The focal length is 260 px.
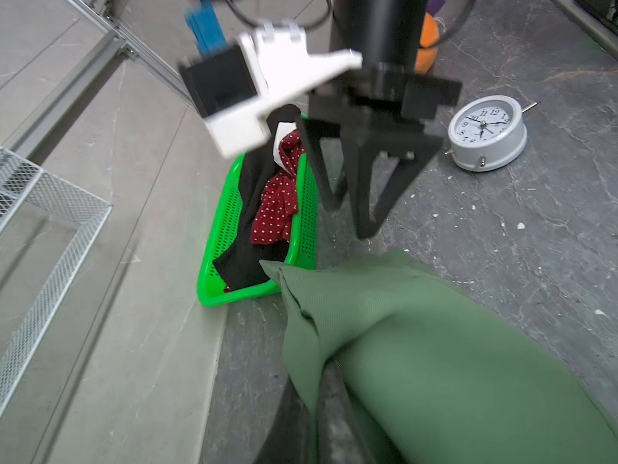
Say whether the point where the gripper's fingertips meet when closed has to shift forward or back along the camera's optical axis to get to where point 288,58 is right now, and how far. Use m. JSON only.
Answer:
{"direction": "forward", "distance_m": 0.036}

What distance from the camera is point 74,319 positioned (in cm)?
42.6

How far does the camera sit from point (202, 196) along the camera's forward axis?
2.256 feet

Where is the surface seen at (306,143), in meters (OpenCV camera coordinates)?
(-0.002, -0.065, 0.200)

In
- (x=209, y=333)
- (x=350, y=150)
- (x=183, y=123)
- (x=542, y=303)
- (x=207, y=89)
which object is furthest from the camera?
(x=183, y=123)

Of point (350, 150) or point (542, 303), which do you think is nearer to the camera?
point (350, 150)

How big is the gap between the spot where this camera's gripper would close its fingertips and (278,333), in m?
0.39

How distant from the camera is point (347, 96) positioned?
5.52 inches

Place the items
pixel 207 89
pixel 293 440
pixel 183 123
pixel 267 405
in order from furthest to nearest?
pixel 183 123, pixel 267 405, pixel 207 89, pixel 293 440

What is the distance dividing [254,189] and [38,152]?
362 mm

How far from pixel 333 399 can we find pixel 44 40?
765mm

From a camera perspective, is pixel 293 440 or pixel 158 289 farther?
pixel 158 289

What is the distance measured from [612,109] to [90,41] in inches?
35.43

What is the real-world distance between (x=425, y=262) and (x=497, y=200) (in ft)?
0.37

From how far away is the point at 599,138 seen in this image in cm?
27.6

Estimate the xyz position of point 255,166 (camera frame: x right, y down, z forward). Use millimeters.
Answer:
(-112, -131, 547)

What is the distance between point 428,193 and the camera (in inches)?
15.17

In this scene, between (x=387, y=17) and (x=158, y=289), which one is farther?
(x=158, y=289)

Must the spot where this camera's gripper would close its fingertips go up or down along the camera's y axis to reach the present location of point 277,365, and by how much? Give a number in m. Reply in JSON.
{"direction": "down", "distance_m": 0.160}

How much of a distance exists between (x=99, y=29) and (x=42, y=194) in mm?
437

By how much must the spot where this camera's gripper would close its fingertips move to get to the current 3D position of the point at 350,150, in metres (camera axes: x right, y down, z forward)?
(0.021, -0.090, 0.047)

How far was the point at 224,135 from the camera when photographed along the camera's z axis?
0.13 meters

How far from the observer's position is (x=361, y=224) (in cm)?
17.7

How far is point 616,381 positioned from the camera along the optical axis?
0.21 meters

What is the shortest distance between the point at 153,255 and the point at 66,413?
25.3 cm

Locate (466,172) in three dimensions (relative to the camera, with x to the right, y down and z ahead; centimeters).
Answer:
(22.4, -7.9, 36.0)

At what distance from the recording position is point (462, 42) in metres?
0.46
